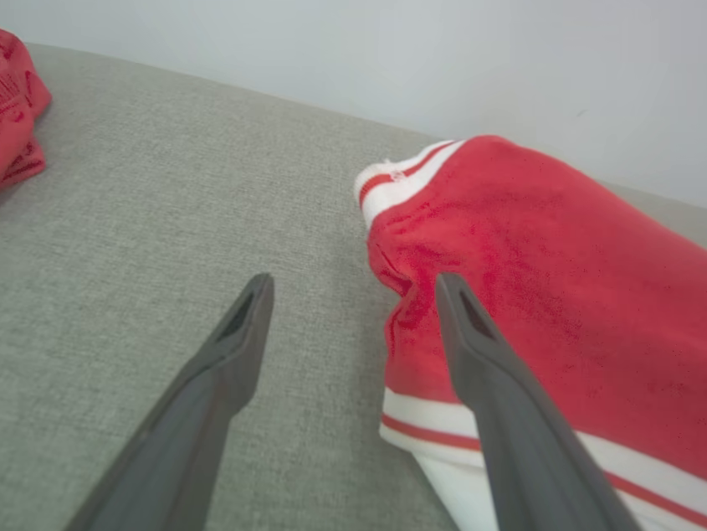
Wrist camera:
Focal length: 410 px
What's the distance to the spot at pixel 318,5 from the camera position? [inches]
16.1

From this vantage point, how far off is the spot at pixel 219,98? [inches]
11.0

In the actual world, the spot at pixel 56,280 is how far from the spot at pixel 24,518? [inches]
3.2

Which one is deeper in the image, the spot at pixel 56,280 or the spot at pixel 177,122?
spot at pixel 177,122

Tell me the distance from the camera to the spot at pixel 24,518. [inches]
4.0

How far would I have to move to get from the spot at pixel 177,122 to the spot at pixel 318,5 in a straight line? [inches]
9.8

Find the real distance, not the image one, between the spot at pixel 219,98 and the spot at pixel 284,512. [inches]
10.2

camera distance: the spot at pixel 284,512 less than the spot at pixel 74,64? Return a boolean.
true

